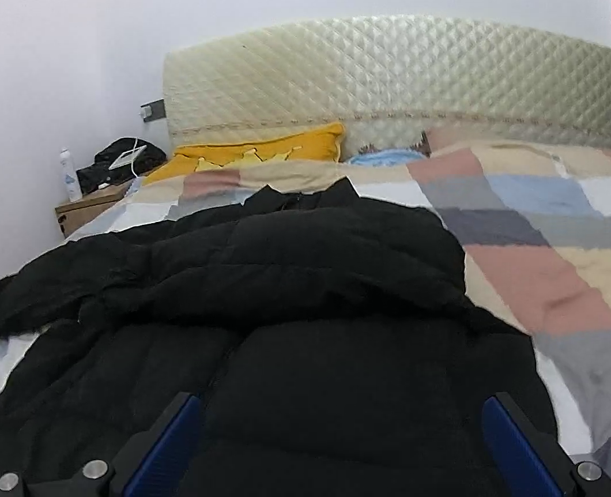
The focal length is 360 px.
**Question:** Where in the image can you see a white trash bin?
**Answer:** I can't answer that: there isn't a white trash bin in the photo.

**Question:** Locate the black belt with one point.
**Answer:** The camera can't see the black belt from here.

**Question:** If I drew a straight line from the point at <371, 116> to the yellow pillow at <259, 150>, how long would it be? I need it in inches. Reply in plain English.
**Answer:** I'd say 15.5 inches.

**Question:** Depth estimate for the point at <273, 102>, please. I need it in inches. Reply in plain English.
**Answer:** Approximately 47.0 inches.

**Question:** how far away is the point at <289, 297> from the point at <593, 448>
I need it in inches. Reply in plain English.
**Answer:** ~12.9 inches

**Question:** Find the quilted cream headboard. Give the pixel, then the depth in inches.
**Answer:** <391, 72>, 42.0 inches

